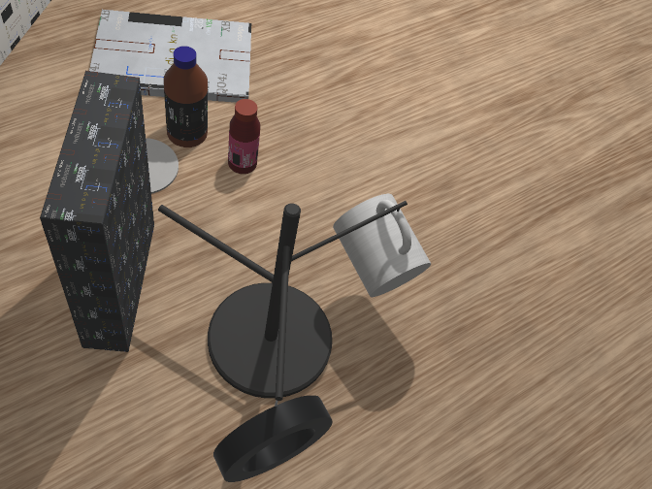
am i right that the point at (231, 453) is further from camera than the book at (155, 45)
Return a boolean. false
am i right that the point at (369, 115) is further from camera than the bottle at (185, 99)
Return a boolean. true
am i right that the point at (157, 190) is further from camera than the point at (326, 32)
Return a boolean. false
